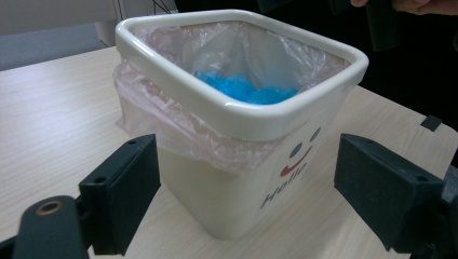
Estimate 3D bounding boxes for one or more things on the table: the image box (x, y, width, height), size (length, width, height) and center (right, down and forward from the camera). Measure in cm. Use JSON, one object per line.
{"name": "white plastic trash bin", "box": [113, 10, 255, 230], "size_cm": [18.4, 15.4, 16.1], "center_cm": [-0.2, -0.5, 22.7]}

